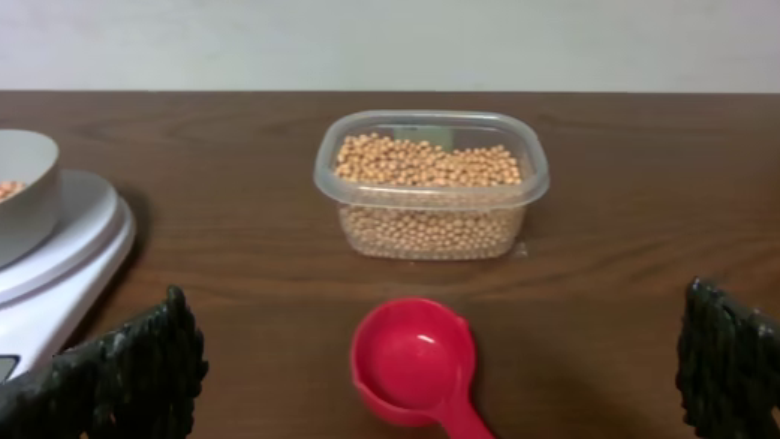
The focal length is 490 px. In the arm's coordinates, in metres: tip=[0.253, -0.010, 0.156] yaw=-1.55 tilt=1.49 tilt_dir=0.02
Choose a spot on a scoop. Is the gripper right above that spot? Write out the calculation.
Scoop: at (413, 348)
Where the gripper would land: below the picture
Gap right in the picture ≈ -0.010 m
Gap up in the picture ≈ 0.120 m
Picture right, in the arm's axes = (cos(yaw), sin(yaw)) = (cos(-1.55), sin(-1.55)) = (0.021, -1.000)
Picture up, in the arm's axes = (-sin(yaw), cos(yaw)) = (1.000, 0.021)
Move = gap right · picture right + gap up · picture up = -0.010 · (0.021, -1.000) + 0.120 · (1.000, 0.021) = (0.120, 0.013) m
New position = tip + move = (0.253, -0.010) + (0.120, 0.013) = (0.373, 0.003) m
Length of the move = √(0.120² + 0.013²) = 0.121 m
Lined up (within 0.02 m)? 0.121 ≥ 0.02, so no
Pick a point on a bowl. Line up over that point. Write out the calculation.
Bowl: at (2, 155)
Where the gripper would land: below the picture
Gap right in the picture ≈ -0.298 m
Gap up in the picture ≈ 0.228 m
Picture right, in the arm's axes = (cos(yaw), sin(yaw)) = (cos(-1.55), sin(-1.55)) = (0.021, -1.000)
Picture up, in the arm's axes = (-sin(yaw), cos(yaw)) = (1.000, 0.021)
Move = gap right · picture right + gap up · picture up = -0.298 · (0.021, -1.000) + 0.228 · (1.000, 0.021) = (0.222, 0.303) m
New position = tip + move = (0.253, -0.010) + (0.222, 0.303) = (0.475, 0.293) m
Length of the move = √(0.222² + 0.303²) = 0.376 m
Lined up already (within 0.02 m)? 0.376 ≥ 0.02, so no
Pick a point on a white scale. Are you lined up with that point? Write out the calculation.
White scale: at (24, 304)
Where the gripper would land: below the picture
Gap right in the picture ≈ -0.236 m
Gap up in the picture ≈ 0.138 m
Picture right, in the arm's axes = (cos(yaw), sin(yaw)) = (cos(-1.55), sin(-1.55)) = (0.021, -1.000)
Picture up, in the arm's axes = (-sin(yaw), cos(yaw)) = (1.000, 0.021)
Move = gap right · picture right + gap up · picture up = -0.236 · (0.021, -1.000) + 0.138 · (1.000, 0.021) = (0.133, 0.239) m
New position = tip + move = (0.253, -0.010) + (0.133, 0.239) = (0.386, 0.229) m
Length of the move = √(0.133² + 0.239²) = 0.274 m
Lined up (within 0.02 m)? 0.274 ≥ 0.02, so no
